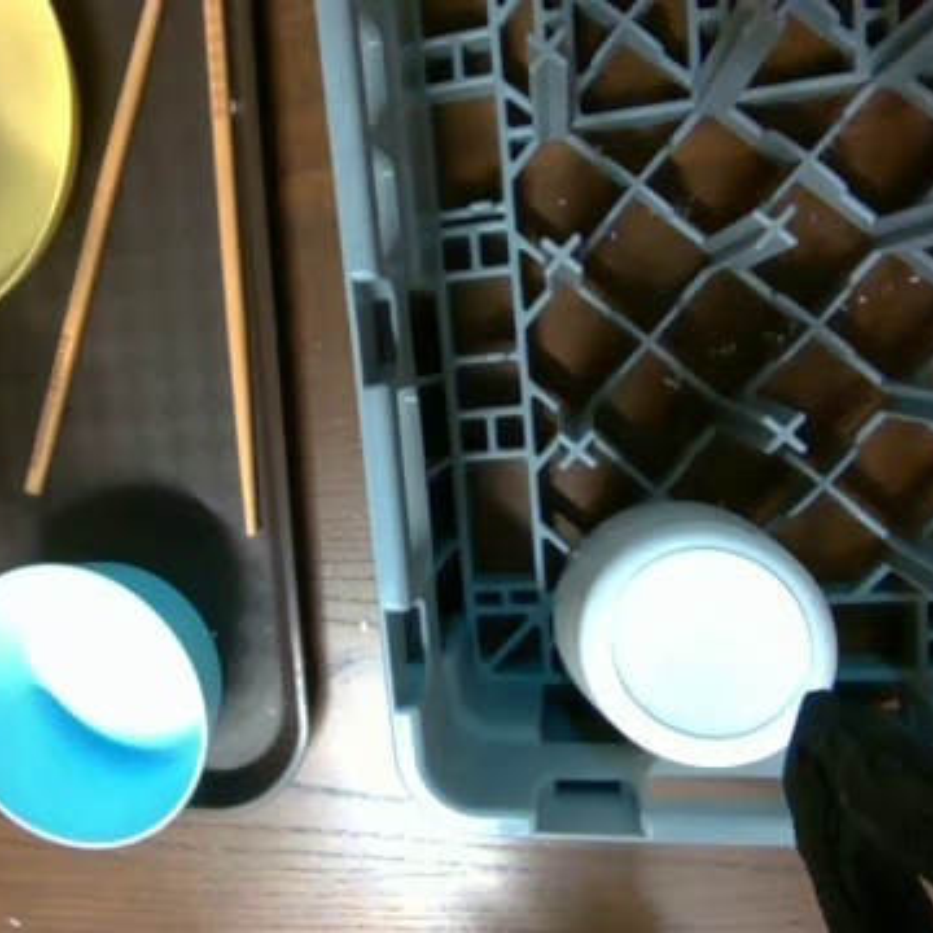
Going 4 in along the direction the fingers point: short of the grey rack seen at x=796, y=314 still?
Yes.
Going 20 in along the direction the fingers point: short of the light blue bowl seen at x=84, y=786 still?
No.
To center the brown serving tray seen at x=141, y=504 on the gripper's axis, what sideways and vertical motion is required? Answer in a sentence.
The sideways and vertical offset from the gripper's axis to the brown serving tray seen at x=141, y=504 is 3.7 in left and 3.8 in down.
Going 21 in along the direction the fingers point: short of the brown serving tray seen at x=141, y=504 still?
No.
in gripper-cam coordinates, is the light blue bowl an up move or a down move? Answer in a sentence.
In my own camera frame, to point at the light blue bowl I have to go down.
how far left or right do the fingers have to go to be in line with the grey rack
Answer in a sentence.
Laterally, the grey rack lies away from the gripper tips by 5.8 in right.
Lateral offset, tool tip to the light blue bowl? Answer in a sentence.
The side offset from the fingertips to the light blue bowl works out to 4.6 in left.
